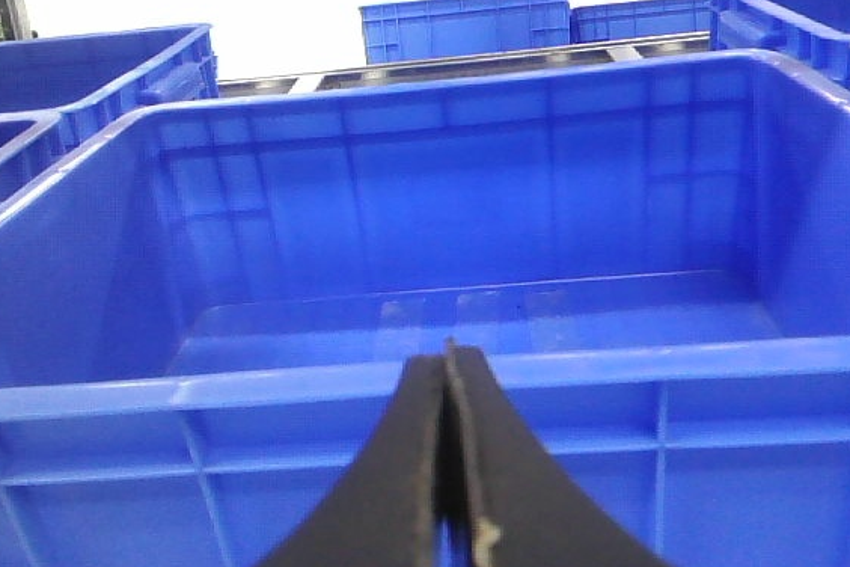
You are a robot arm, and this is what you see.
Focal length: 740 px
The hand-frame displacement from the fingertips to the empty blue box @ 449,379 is 0.000 meters to the left, 0.013 meters up and 0.012 meters back.
